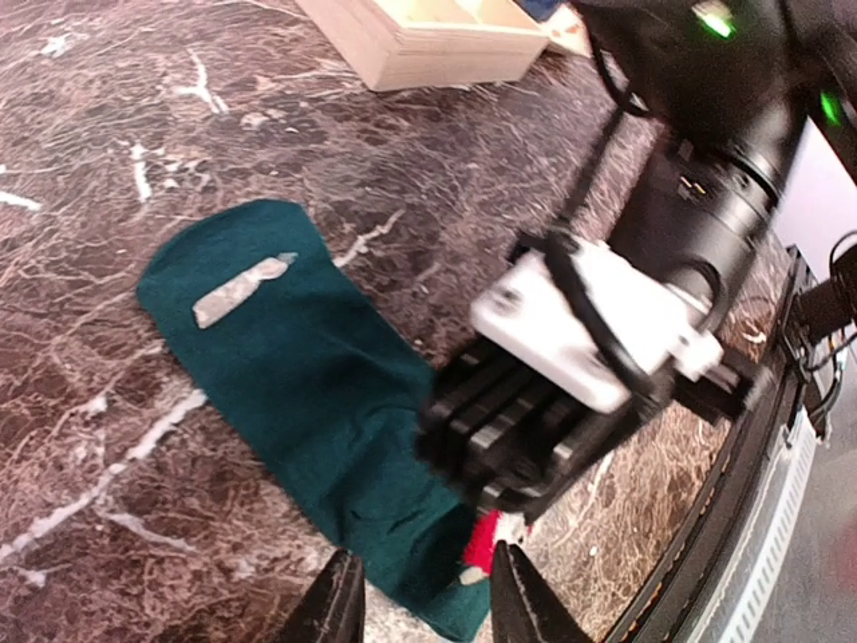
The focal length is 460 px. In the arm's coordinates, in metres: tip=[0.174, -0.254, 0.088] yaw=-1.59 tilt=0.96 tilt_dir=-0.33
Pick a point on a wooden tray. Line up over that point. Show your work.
Wooden tray: at (417, 40)
Going straight down, the gripper lands at: (338, 554)
Error right in the image ≈ 0.015 m
Error up in the image ≈ 0.274 m
Image right, in the arm's axes = (cos(yaw), sin(yaw)) = (cos(-1.59), sin(-1.59)) = (-0.019, -1.000)
Image up, in the arm's axes = (-sin(yaw), cos(yaw)) = (1.000, -0.019)
Move = error right * image right + error up * image up = 0.015 * (-0.019, -1.000) + 0.274 * (1.000, -0.019) = (0.274, -0.020) m
Target = tip + move = (0.174, -0.254) + (0.274, -0.020) = (0.448, -0.274) m
Distance to move = sqrt(0.274^2 + (-0.020)^2) = 0.275 m
Lined up before moving (within 0.02 m)? 0.275 >= 0.02, so no
